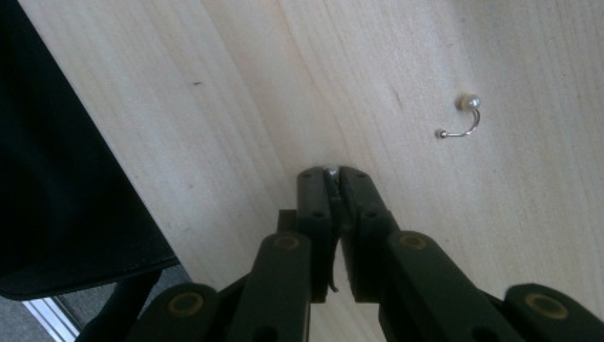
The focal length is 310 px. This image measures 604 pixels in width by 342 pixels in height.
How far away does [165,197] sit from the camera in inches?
4.41

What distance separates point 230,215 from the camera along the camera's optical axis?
114 mm

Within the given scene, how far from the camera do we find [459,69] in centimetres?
9.9

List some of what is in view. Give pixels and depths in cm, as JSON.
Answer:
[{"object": "pearl hook earring", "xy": [470, 101], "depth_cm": 10.1}]

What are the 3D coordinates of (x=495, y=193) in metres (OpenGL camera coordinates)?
(0.070, -0.008, -0.112)

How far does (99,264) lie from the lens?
269 millimetres

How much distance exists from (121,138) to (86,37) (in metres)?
0.033

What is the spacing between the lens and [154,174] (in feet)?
0.360

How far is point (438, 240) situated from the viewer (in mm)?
117

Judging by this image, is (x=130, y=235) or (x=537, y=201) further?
(x=130, y=235)

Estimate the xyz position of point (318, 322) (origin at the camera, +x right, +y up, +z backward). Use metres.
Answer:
(0.007, -0.063, -0.128)

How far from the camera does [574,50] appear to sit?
0.098 m

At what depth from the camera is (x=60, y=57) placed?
98 mm

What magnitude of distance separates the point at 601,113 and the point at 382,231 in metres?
0.093

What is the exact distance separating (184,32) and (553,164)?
0.133m

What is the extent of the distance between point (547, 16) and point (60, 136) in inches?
9.44

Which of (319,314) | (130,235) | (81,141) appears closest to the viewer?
(319,314)

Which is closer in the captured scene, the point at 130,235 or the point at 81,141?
the point at 81,141
